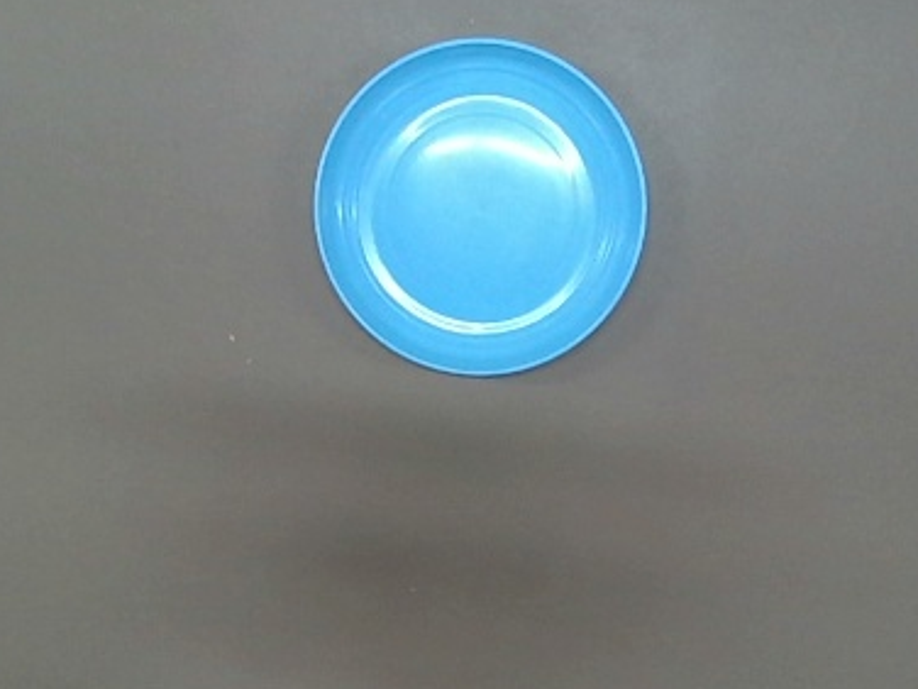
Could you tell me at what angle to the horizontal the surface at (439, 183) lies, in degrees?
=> 2 degrees
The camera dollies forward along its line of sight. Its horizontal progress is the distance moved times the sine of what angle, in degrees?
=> 8 degrees
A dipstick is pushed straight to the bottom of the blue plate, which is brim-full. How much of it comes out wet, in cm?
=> 1.4 cm
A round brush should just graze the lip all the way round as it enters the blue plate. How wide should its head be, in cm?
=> 18.3 cm
